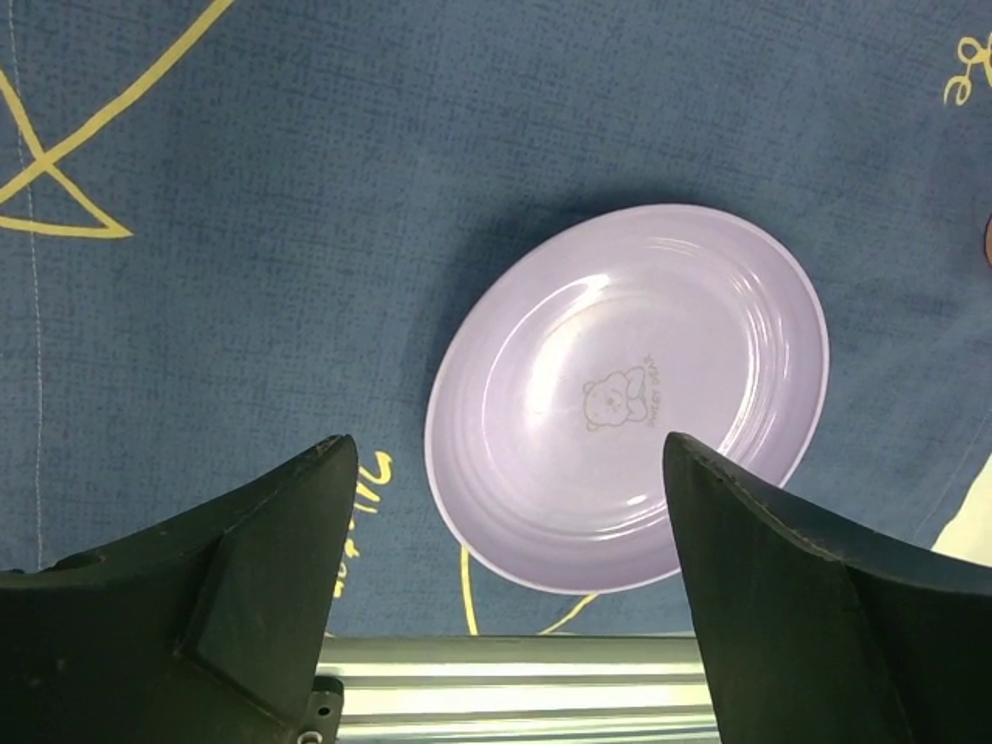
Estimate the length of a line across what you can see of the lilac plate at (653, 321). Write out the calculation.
True span ≈ 19.5 cm
Opposite edges: (454, 535), (791, 256)
Apparent span = √((791 − 454)² + (535 − 256)²) = 438 px
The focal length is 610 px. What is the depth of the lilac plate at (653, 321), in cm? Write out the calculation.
Distance = focal length × true span ÷ apparent span = 610 × 19.5 ÷ 438 = 27.2 cm
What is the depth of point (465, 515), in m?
0.28
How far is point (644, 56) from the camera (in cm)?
23.8
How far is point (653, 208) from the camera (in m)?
0.24
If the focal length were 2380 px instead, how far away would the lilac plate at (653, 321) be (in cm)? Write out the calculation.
Distance = focal length × true span ÷ apparent span = 2380 × 19.5 ÷ 438 = 106.0 cm
